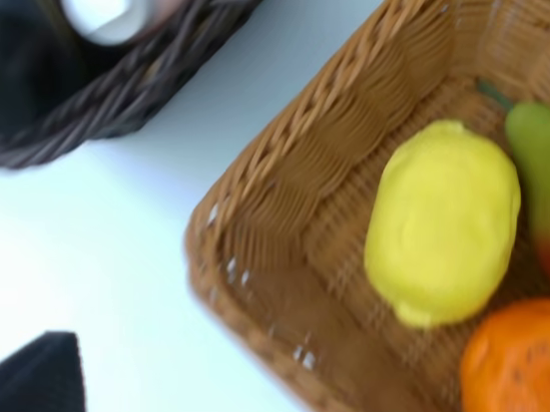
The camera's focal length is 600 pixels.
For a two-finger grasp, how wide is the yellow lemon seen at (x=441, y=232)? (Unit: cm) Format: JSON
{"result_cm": 5.4}
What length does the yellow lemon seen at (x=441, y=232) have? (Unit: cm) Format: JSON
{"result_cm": 8.1}
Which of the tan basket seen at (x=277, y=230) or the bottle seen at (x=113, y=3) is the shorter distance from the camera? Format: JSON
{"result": "bottle"}
